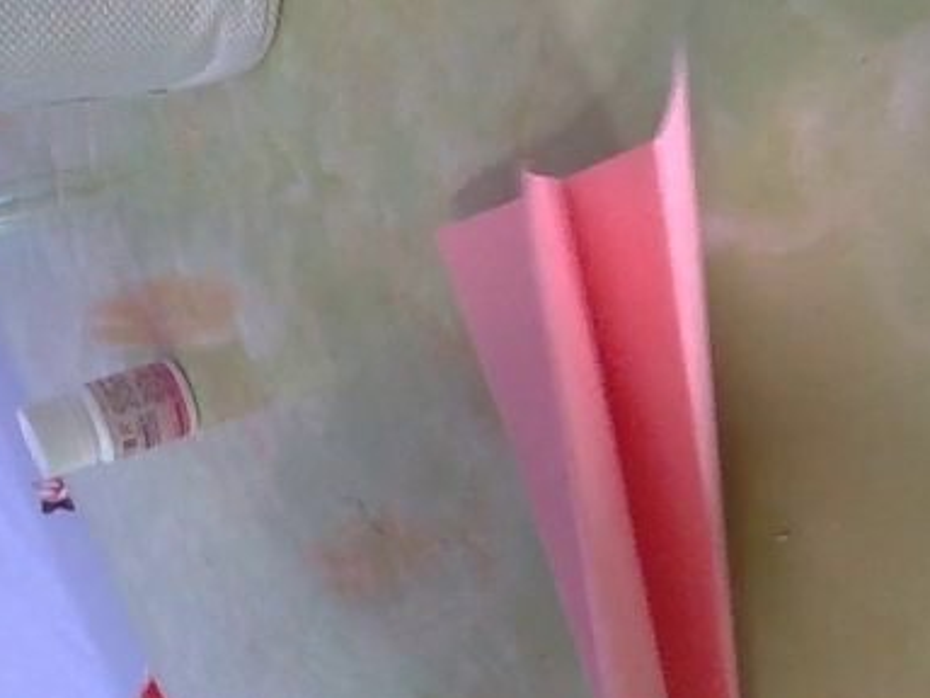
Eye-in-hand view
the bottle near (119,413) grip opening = 3 cm
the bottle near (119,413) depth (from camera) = 31 cm
